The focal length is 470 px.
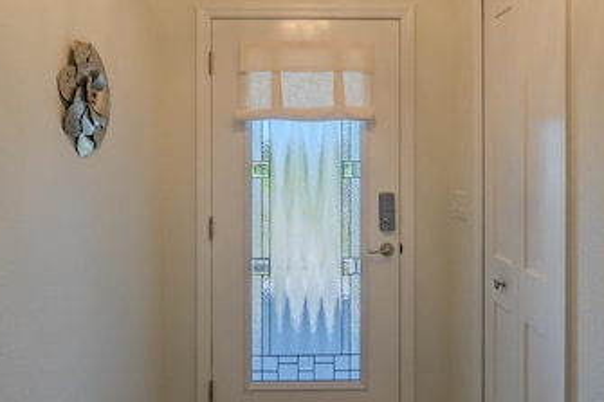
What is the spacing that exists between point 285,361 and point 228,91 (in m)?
1.36

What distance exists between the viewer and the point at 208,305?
235cm

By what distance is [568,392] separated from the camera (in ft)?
4.32

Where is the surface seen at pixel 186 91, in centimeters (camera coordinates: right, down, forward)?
(-56, -54, 227)

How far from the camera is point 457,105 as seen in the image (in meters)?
2.20

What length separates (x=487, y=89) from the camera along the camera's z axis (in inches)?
73.1

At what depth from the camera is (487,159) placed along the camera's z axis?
186 cm

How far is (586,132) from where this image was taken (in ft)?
3.95

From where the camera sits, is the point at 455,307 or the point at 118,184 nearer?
the point at 118,184

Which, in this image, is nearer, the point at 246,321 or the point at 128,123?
the point at 128,123

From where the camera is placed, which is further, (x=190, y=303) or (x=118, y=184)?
(x=190, y=303)

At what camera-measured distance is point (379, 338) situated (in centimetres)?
237

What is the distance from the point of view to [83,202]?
151cm

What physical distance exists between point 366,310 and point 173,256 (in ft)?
3.22

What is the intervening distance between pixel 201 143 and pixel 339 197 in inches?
28.6

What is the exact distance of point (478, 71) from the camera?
6.23 ft

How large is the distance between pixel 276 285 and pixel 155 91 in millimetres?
1106

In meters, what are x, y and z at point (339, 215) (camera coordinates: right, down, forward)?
(0.19, 0.06, 2.34)

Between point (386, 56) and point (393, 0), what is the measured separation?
28 cm

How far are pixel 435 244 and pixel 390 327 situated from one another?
1.53 ft

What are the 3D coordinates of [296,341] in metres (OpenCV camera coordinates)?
(-0.02, 0.69, 2.40)
